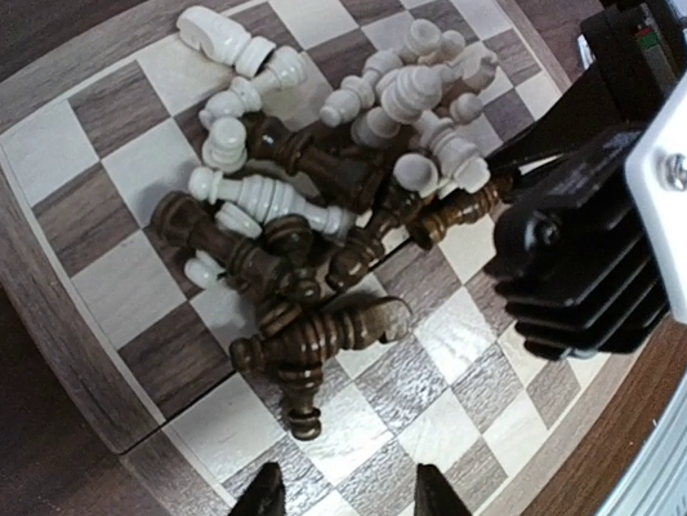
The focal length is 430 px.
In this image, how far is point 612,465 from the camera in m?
0.234

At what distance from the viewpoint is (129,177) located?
0.138 m

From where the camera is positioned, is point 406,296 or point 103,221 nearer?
point 103,221

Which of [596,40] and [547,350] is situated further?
[596,40]

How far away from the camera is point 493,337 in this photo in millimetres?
179

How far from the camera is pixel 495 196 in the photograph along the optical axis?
0.164 m

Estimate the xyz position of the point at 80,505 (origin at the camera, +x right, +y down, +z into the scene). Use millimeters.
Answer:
(-109, 102, 137)

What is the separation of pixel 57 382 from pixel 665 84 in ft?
0.759

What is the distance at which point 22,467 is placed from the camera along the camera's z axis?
0.430 ft

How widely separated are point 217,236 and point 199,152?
0.039 m

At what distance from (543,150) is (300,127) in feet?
0.298

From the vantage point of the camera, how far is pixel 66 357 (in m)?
0.124

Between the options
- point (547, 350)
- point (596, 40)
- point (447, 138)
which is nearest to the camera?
point (547, 350)

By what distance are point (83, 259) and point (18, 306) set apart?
0.029m

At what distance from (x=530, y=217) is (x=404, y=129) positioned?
102 millimetres

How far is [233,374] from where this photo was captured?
0.142 metres

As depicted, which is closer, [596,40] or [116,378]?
[596,40]

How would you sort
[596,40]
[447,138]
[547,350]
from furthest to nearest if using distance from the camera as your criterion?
[447,138] → [596,40] → [547,350]

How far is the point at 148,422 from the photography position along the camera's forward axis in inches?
5.13

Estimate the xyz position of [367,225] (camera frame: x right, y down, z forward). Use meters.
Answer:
(0.008, -0.011, 0.143)

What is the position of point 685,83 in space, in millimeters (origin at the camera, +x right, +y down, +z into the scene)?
(68, -35, 63)

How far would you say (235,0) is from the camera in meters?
0.158

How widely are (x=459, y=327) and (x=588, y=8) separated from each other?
0.305m
